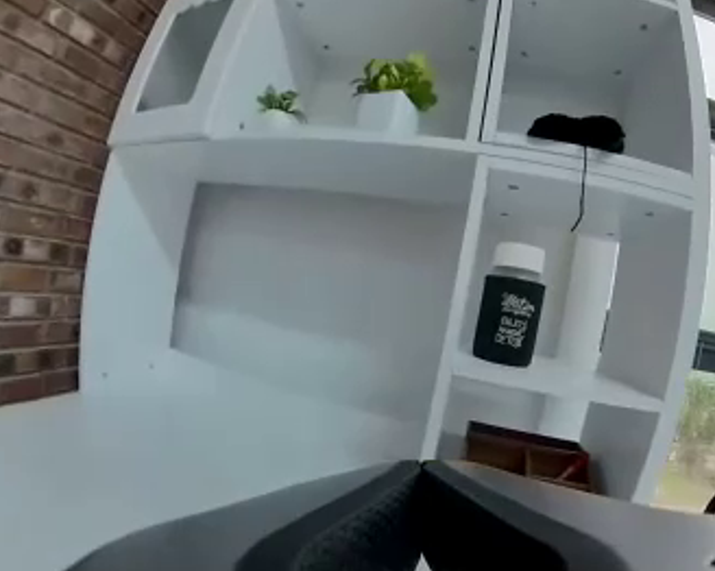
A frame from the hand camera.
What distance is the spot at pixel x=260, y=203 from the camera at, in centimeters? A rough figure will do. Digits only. 81
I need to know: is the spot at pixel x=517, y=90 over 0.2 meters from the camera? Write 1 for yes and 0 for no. 1
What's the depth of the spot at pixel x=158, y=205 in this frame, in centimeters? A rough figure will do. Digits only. 70
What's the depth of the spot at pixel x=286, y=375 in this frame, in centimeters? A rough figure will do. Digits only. 77
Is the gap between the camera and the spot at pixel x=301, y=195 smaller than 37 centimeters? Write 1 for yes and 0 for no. 0
